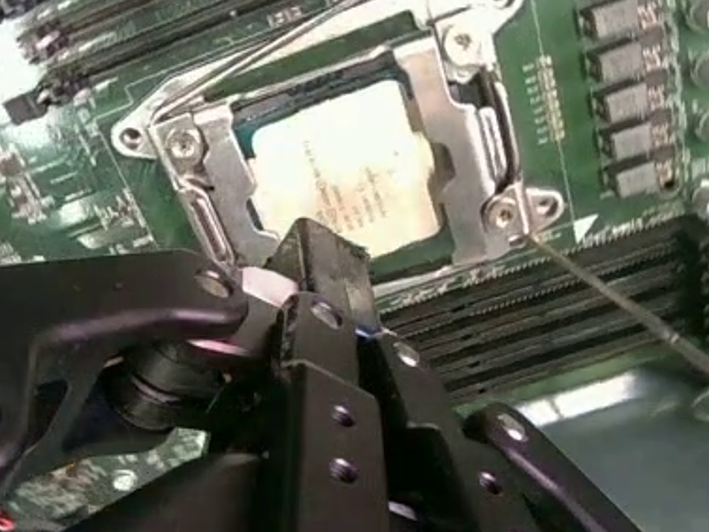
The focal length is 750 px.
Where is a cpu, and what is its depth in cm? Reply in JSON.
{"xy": [354, 177], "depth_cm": 18.6}
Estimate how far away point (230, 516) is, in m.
0.079
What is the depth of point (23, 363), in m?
0.078
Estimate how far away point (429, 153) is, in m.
0.183
